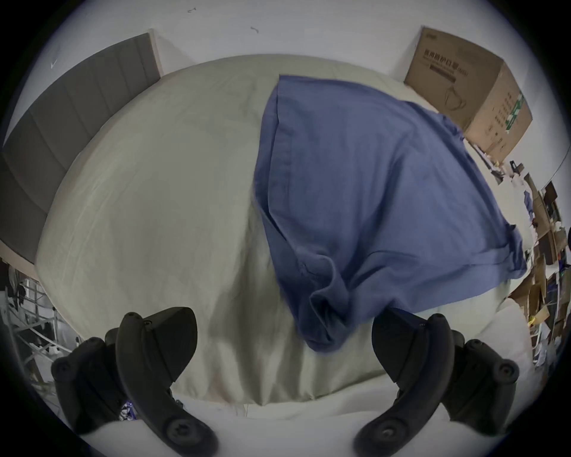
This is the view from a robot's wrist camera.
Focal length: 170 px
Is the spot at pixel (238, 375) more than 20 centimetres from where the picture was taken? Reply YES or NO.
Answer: NO
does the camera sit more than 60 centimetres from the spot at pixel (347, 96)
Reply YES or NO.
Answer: NO
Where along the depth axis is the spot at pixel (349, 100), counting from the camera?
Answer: approximately 25.3 centimetres
